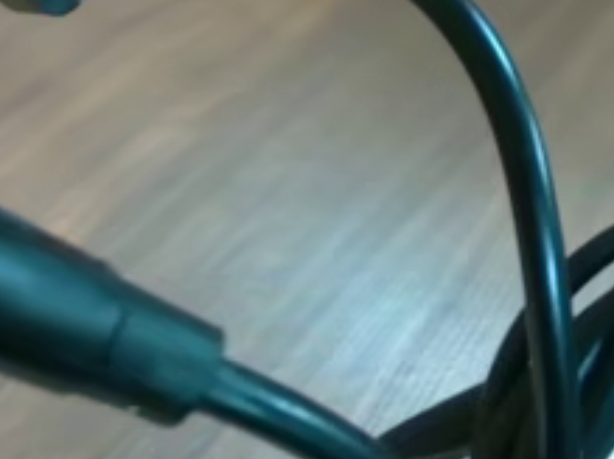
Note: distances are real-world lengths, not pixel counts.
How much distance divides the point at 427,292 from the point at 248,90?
118 mm

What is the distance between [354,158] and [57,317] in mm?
352

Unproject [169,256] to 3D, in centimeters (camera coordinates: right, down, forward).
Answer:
(-4.9, 1.0, 36.1)

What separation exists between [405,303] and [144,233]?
10.7cm

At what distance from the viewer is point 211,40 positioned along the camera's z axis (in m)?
0.419

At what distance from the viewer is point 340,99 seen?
42.8cm

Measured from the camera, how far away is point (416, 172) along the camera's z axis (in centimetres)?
42.1

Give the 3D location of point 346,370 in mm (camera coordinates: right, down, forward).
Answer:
(17, 55, 360)

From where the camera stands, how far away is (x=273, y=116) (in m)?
0.410

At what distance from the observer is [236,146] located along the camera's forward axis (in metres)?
0.396

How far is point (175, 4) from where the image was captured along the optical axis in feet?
1.387

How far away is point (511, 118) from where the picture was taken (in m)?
0.086

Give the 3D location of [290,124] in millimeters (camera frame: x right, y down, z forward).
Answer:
(-5, -46, 410)

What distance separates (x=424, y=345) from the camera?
1.235ft

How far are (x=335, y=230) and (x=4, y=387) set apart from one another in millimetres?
138

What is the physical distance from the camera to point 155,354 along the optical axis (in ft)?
0.220

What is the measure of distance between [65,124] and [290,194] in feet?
0.291
